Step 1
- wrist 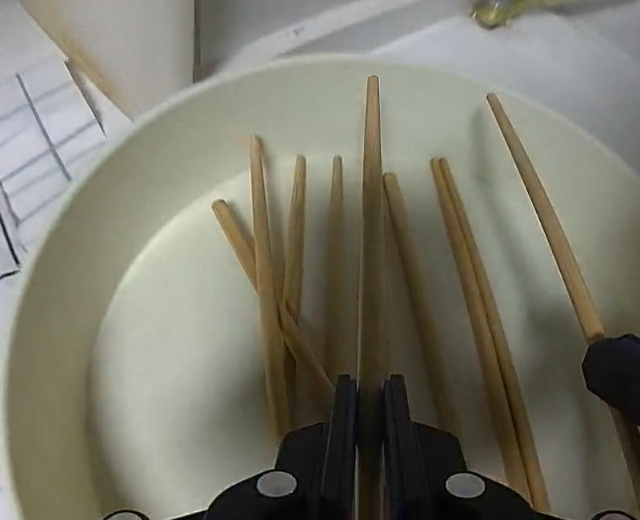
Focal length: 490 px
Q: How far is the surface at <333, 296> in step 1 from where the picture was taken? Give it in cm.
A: 21.0cm
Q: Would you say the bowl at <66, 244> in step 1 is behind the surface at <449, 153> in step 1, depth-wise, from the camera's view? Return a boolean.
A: false
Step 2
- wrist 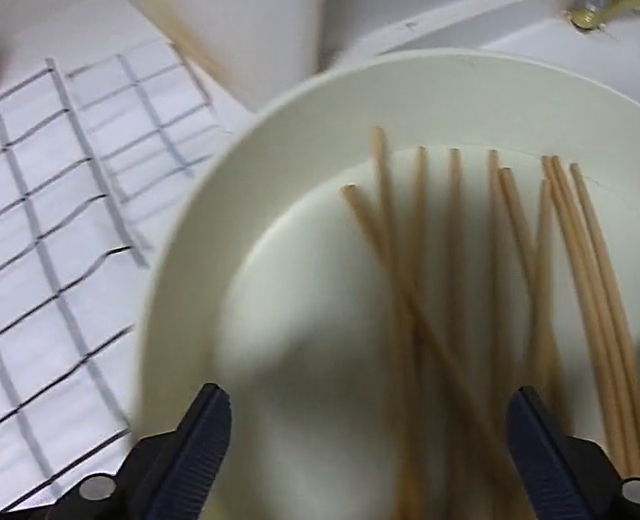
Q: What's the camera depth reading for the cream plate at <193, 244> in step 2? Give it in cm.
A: 16.7cm
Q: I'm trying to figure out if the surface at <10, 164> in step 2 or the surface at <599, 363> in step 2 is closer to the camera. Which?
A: the surface at <599, 363> in step 2
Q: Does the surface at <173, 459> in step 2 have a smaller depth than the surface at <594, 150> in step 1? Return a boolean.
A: true
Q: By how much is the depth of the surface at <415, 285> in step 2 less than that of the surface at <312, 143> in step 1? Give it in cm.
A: 3.5cm
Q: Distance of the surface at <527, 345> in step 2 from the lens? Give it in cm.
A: 19.8cm
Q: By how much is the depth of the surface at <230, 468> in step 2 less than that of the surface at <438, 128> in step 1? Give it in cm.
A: 7.1cm
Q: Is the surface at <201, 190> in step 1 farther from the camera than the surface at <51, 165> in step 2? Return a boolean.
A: false
